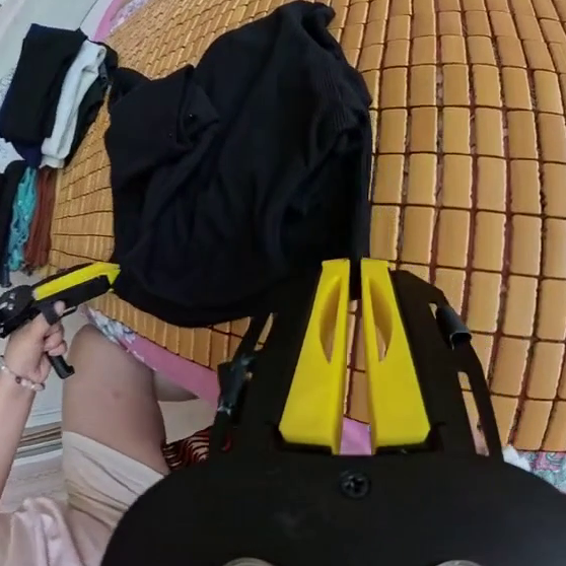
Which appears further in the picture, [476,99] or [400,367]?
[476,99]

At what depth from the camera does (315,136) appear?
8.01 inches

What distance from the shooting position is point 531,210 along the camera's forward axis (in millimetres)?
139

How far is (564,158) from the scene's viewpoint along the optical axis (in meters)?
0.121

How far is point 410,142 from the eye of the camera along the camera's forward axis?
0.617ft

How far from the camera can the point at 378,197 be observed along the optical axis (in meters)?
0.203

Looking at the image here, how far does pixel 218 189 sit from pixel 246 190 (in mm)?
35

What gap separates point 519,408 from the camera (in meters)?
0.143

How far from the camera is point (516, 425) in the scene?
143 millimetres

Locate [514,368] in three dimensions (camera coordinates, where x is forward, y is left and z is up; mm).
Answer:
(147, -155, -64)

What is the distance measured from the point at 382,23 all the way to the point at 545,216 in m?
0.245

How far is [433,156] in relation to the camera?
178 mm

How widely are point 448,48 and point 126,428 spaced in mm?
668

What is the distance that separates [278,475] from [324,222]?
19.1cm

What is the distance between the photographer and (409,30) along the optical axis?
18.5 centimetres

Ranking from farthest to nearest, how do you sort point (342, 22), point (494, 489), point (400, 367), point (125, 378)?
point (125, 378)
point (342, 22)
point (400, 367)
point (494, 489)

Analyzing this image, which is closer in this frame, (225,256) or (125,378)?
(225,256)

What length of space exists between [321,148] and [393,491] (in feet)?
0.708

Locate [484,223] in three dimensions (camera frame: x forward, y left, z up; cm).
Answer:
(15.9, -13.7, 4.0)

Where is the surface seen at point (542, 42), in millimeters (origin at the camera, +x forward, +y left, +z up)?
(115, -209, 212)

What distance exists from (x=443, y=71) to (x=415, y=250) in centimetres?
15.9

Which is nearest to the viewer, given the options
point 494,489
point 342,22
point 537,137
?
point 494,489

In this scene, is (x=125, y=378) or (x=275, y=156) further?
(x=125, y=378)
